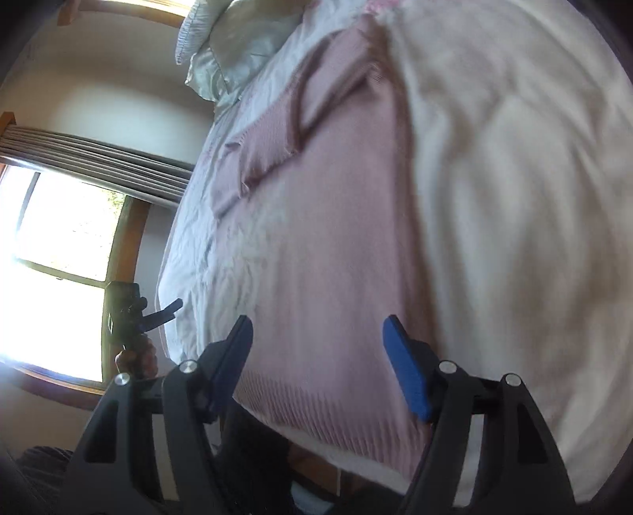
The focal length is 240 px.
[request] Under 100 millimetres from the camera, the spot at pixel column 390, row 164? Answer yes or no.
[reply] no
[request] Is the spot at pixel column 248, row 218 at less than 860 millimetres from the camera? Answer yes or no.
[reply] yes
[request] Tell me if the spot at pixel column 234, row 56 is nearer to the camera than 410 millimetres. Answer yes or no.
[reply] no
